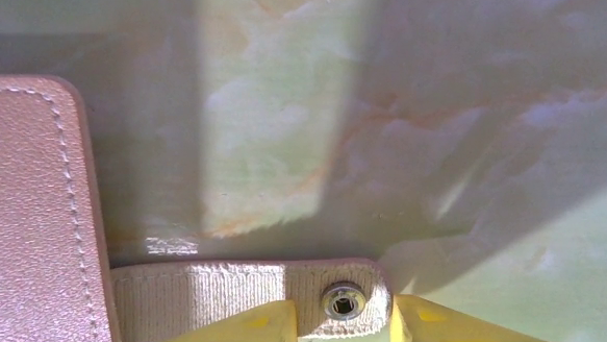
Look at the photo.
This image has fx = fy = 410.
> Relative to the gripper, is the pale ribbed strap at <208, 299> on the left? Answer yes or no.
yes
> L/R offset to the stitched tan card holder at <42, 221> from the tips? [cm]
left: 5.9 centimeters
